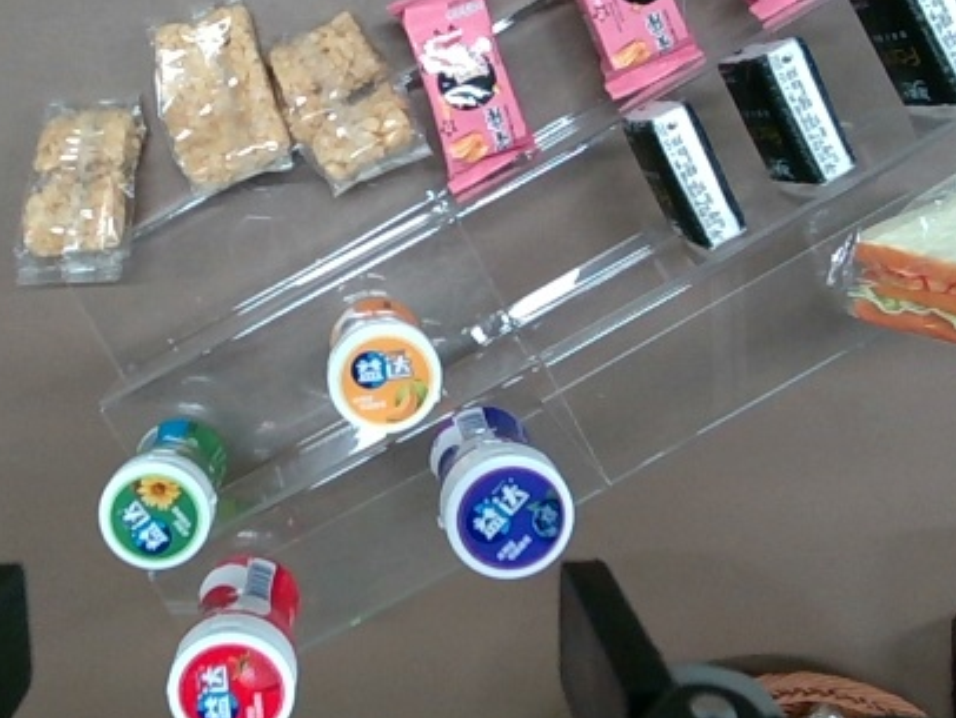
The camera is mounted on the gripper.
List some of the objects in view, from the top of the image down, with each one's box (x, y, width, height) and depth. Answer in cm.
1. beige wrapped snack: [151, 2, 141, 191], 55.7 cm
2. beige wrapped snack: [271, 12, 158, 183], 54.4 cm
3. black rectangular box: [721, 38, 134, 146], 45.3 cm
4. beige wrapped snack: [16, 101, 130, 184], 55.3 cm
5. black rectangular box: [624, 101, 120, 146], 45.4 cm

